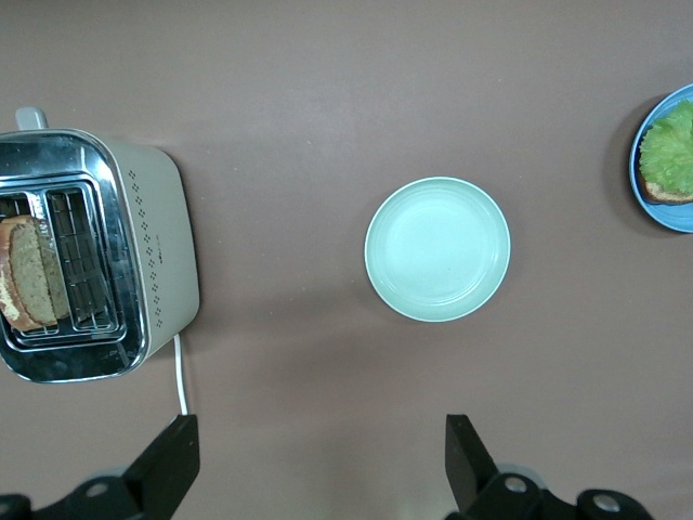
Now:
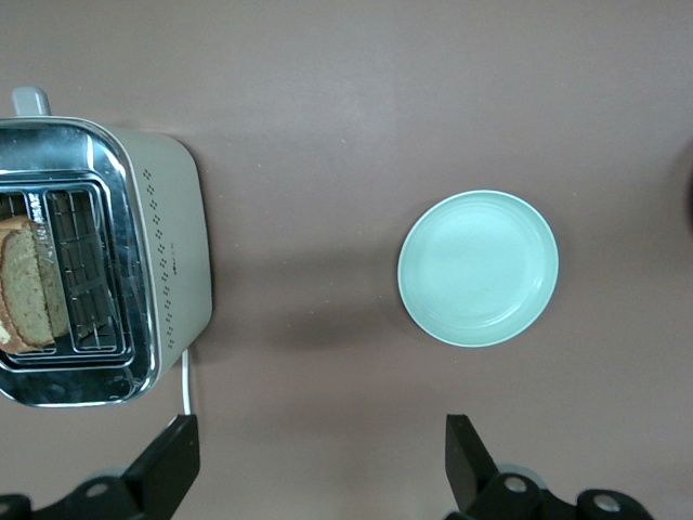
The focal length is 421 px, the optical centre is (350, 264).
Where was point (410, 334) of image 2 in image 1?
[382, 314]
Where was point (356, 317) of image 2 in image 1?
[332, 302]
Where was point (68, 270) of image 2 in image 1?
[67, 260]
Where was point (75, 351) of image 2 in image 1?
[74, 330]
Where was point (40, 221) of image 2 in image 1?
[42, 217]
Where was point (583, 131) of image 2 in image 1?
[522, 120]
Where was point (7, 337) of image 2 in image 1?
[16, 314]
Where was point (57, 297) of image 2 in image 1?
[59, 284]
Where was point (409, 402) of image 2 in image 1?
[387, 379]
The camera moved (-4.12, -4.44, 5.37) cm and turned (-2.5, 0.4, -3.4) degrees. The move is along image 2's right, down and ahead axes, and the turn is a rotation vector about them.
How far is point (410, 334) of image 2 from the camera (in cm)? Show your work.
In image 1: (382, 314)
Lens distortion: small
With the camera's turn undone = (382, 314) rotated by (2.5, -0.4, 3.4) degrees = (376, 297)
Parallax in y = 297 - 334 = -37 px
Pixels from centre = 297 - 264 = 33 px
Depth = (focal length * move down - pixels from centre * move ahead) / parallax = (421 * (-4.44) - 33 * 5.37) / (-37) = (-1869.24 - 177.21) / (-37) = -2046.45 / (-37) = 55.3 cm
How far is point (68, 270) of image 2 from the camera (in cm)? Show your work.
In image 1: (67, 260)
Lens distortion: small
With the camera's turn undone = (67, 260) rotated by (2.5, -0.4, 3.4) degrees = (63, 225)
Parallax in y = 225 - 270 = -45 px
Pixels from centre = 225 - 264 = -39 px
Depth = (focal length * move down - pixels from centre * move ahead) / parallax = (421 * (-4.44) - (-39) * 5.37) / (-45) = (-1869.24 - (-209.43)) / (-45) = -1659.81 / (-45) = 36.9 cm
